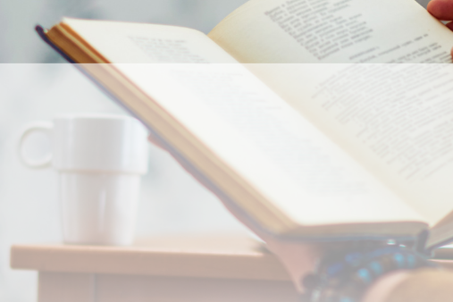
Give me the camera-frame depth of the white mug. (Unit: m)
Around 0.571 m.

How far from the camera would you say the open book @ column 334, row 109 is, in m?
Around 0.478 m.

